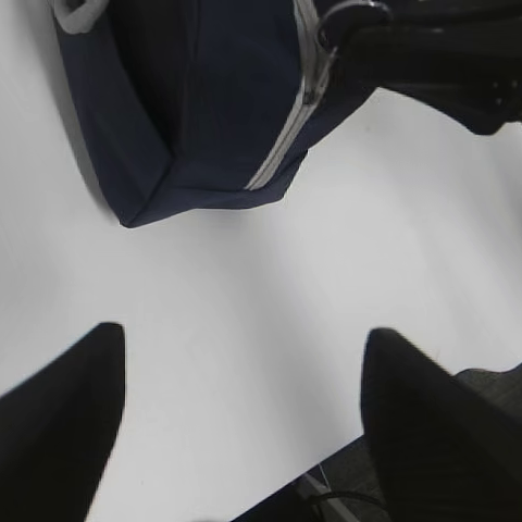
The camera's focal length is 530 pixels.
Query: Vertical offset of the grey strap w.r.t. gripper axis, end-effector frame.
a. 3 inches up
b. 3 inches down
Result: a
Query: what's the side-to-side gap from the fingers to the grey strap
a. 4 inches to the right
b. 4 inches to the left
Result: b
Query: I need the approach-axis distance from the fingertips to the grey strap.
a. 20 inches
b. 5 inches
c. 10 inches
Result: c
